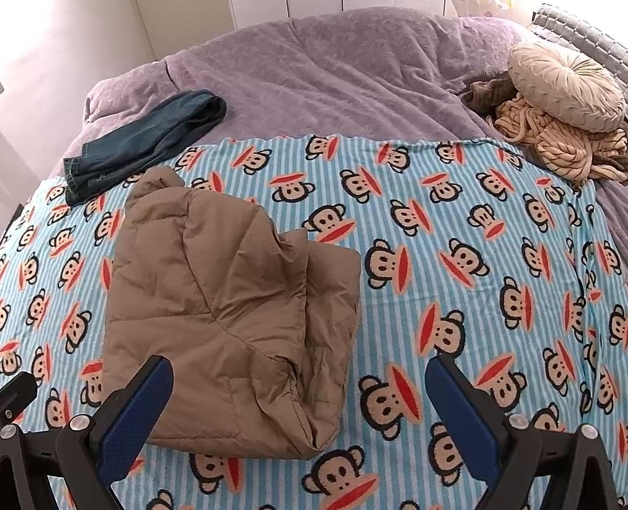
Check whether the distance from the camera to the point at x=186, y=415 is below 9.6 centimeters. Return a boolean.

False

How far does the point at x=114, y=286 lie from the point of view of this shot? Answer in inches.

Approx. 11.8 inches.

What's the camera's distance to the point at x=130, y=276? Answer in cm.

Approx. 29.6 centimeters.

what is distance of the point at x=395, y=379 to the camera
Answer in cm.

Approx. 33.2 centimeters.

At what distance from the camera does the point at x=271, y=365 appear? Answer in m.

Approx. 0.254 meters.

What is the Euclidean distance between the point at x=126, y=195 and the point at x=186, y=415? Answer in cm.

Approx. 49.3 centimeters.

